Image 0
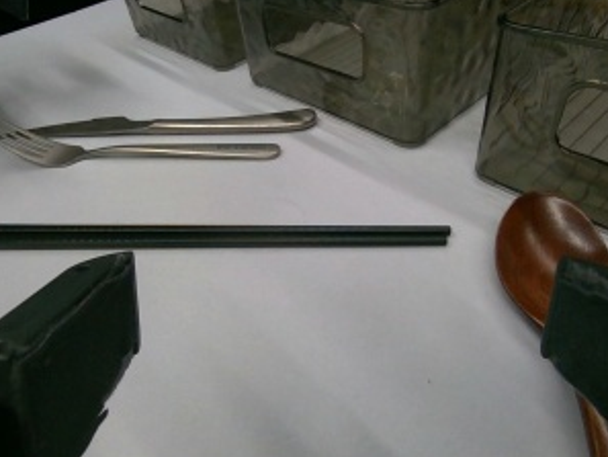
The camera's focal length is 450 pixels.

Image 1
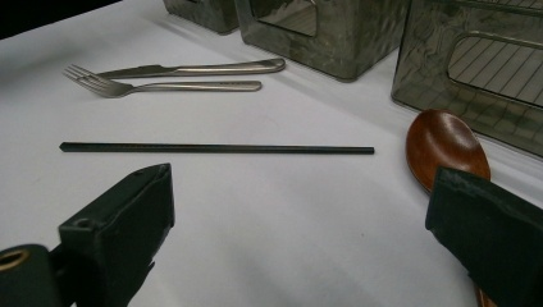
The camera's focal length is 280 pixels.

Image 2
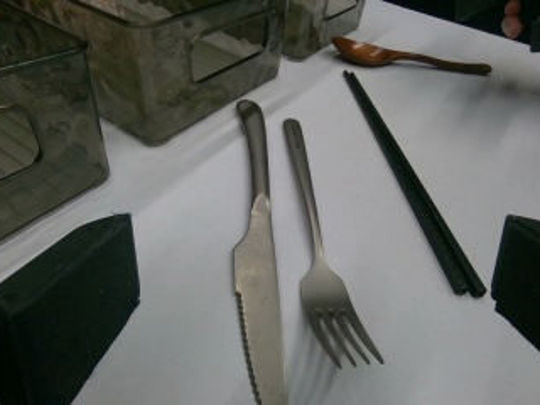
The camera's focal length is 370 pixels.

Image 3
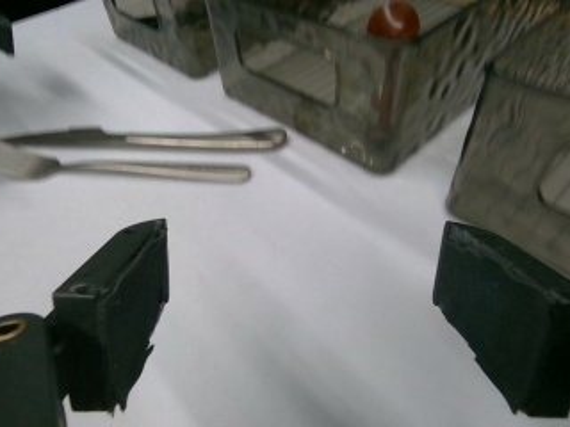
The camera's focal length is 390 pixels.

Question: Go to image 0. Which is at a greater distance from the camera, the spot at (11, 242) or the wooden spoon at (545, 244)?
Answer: The spot at (11, 242) is more distant.

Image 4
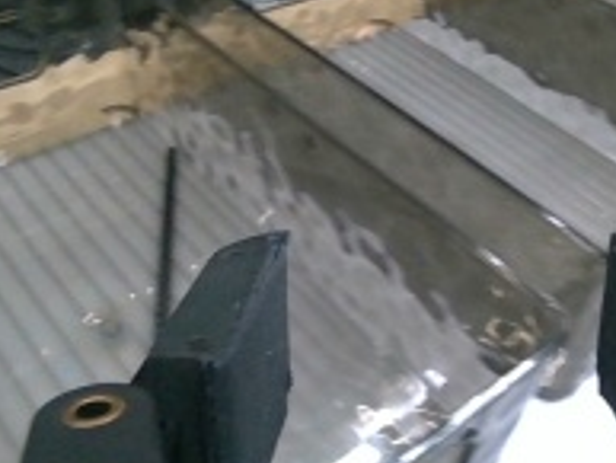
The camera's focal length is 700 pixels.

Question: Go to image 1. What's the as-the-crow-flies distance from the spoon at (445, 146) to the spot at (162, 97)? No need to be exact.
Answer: About 9 inches.

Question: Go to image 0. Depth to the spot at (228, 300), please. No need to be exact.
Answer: Roughly 8 inches from the viewpoint.

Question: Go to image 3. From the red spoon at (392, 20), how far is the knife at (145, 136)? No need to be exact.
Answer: They're about 8 inches apart.

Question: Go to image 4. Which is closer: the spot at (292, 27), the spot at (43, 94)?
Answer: The spot at (43, 94) is closer to the camera.

